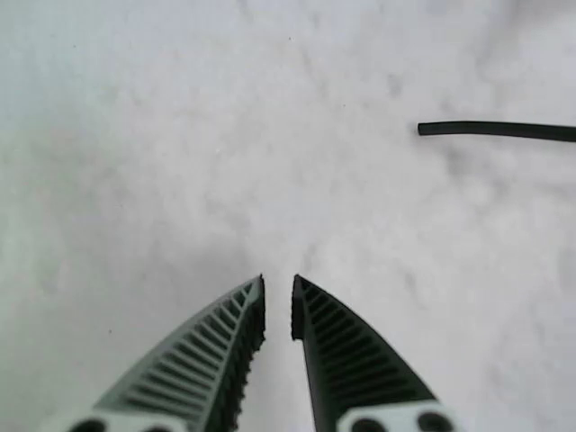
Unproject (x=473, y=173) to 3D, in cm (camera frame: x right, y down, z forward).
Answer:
(6.3, -1.2, 13.3)

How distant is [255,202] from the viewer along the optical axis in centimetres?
14.2

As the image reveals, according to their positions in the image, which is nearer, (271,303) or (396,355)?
(396,355)

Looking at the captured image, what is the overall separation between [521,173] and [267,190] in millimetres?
82

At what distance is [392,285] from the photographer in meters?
0.14

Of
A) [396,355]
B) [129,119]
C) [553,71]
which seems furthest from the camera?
[129,119]

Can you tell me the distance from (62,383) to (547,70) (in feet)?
0.65

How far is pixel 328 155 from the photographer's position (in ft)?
0.46

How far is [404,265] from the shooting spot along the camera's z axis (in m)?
0.14

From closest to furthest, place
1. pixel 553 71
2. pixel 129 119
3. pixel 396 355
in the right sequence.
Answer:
1. pixel 396 355
2. pixel 553 71
3. pixel 129 119

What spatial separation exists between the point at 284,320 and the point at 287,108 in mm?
73

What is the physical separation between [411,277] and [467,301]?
19mm

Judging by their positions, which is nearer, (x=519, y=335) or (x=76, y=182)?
(x=519, y=335)

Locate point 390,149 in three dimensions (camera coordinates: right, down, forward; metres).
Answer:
(0.037, -0.020, 0.136)

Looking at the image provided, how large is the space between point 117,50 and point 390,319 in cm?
13.5

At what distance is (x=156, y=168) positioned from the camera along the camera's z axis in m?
0.15

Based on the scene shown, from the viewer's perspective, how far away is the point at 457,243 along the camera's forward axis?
133mm

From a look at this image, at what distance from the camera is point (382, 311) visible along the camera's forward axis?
0.14 meters

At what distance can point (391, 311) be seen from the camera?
136mm

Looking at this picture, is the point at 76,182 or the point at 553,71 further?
the point at 76,182

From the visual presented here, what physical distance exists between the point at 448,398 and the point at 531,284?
45 mm

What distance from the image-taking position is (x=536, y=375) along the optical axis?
0.13 metres

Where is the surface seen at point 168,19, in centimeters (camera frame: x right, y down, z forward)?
(-3.9, -6.8, 14.6)
